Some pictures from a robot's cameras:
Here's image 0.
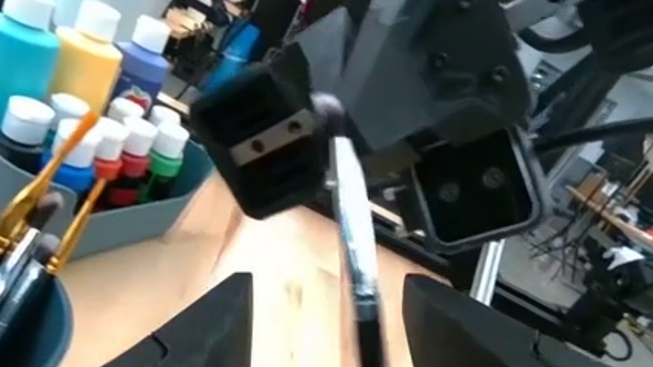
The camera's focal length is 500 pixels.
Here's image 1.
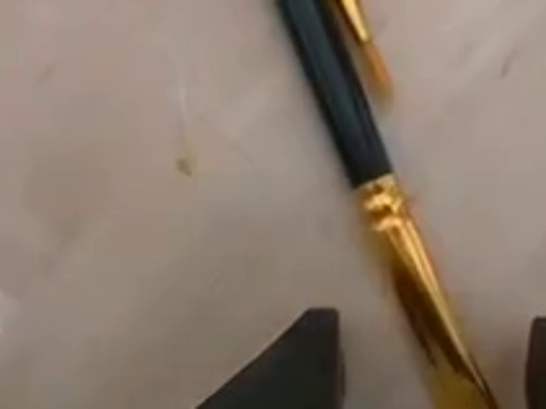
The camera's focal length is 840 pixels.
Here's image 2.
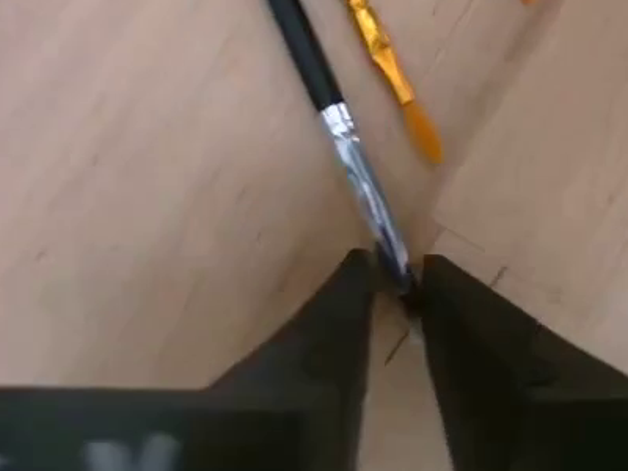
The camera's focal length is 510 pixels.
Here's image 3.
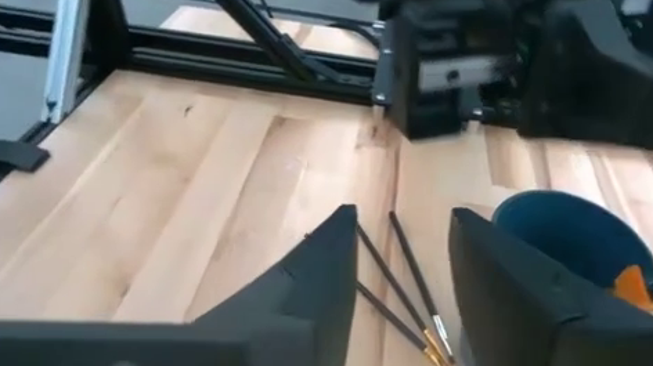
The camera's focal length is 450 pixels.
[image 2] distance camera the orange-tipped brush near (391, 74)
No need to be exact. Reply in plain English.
The distance from the camera to the orange-tipped brush near (391, 74) comes out to 10 centimeters.

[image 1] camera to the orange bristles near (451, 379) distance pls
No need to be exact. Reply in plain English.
The camera is separated from the orange bristles near (451, 379) by 10 centimeters.

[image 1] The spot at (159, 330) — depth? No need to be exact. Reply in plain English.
The camera is separated from the spot at (159, 330) by 11 centimeters.

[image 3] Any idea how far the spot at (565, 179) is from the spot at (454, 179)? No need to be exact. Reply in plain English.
Measured point to point, the spot at (565, 179) and the spot at (454, 179) are 12 centimeters apart.

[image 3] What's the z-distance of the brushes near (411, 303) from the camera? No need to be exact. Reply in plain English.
Measured from the camera, the brushes near (411, 303) are 33 centimeters away.

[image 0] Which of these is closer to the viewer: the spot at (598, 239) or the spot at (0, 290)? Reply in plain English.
Comparing the spot at (598, 239) with the spot at (0, 290), the nearer to the camera is the spot at (0, 290).

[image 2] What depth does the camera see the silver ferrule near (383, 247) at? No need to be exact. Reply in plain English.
The range from the camera to the silver ferrule near (383, 247) is 10 centimeters.

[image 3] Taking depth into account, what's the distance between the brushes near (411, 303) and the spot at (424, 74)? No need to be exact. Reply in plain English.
The distance of the brushes near (411, 303) from the spot at (424, 74) is about 21 centimeters.

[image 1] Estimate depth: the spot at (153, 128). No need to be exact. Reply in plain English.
The scene depth at the spot at (153, 128) is 11 centimeters.

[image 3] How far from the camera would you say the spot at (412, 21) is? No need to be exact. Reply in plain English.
Looking through the camera, the spot at (412, 21) is about 16 centimeters away.

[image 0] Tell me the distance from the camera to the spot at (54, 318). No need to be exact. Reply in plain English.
The estimated depth of the spot at (54, 318) from the camera is 15 centimeters.

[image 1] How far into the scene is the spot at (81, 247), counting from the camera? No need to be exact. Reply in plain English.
The z-distance from the camera to the spot at (81, 247) is 11 centimeters.

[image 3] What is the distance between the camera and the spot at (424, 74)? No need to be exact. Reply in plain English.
The distance between the lens and the spot at (424, 74) is 17 centimeters.

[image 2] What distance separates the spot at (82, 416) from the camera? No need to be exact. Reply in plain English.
In camera coordinates, the spot at (82, 416) has a depth of 4 centimeters.

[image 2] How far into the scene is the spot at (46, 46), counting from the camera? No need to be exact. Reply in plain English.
The camera is separated from the spot at (46, 46) by 10 centimeters.

